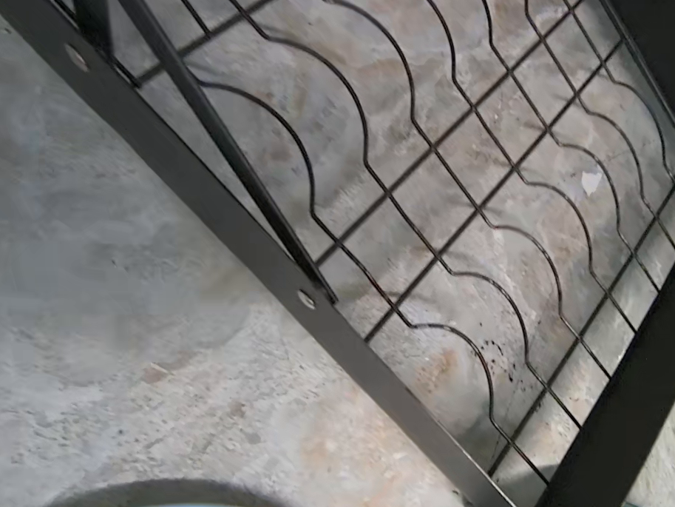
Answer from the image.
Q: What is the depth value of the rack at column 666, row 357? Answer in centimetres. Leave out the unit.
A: 22.8
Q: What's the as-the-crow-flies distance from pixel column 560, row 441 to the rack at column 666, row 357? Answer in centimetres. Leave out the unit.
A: 7.4
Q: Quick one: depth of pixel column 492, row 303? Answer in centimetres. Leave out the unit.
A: 25.7
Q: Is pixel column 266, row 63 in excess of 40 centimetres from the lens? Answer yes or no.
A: no
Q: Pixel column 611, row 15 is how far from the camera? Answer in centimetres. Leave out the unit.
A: 30.5
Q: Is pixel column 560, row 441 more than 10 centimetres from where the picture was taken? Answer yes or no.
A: yes
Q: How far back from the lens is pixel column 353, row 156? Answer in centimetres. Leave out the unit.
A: 25.0
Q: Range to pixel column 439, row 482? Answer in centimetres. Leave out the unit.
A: 24.3
